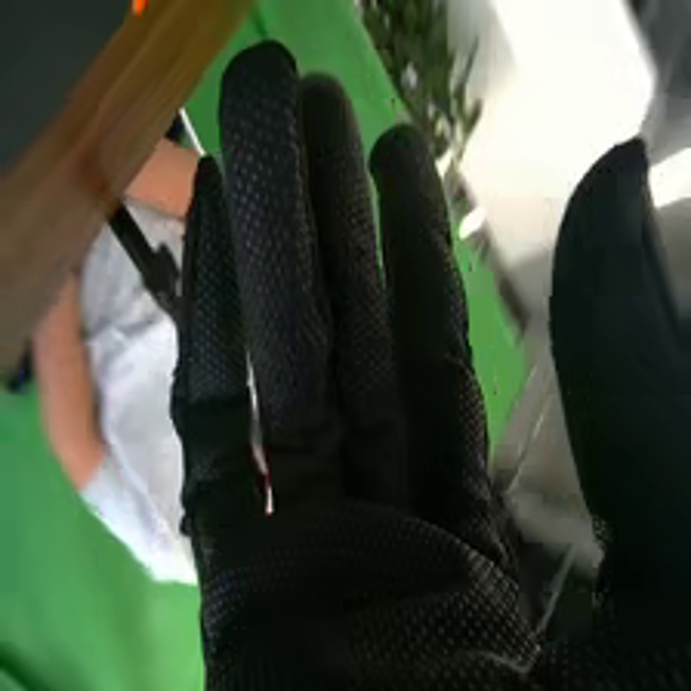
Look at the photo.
measured depth of point (44, 587) ... 37 in
depth at point (131, 251) ... 15 in
point (20, 451) camera distance ... 36 in
depth reading for point (155, 596) ... 40 in
point (100, 322)/point (7, 476) farther from lens ... point (7, 476)
range point (100, 322) to point (155, 596) ... 22 in
estimated depth of point (174, 627) ... 41 in
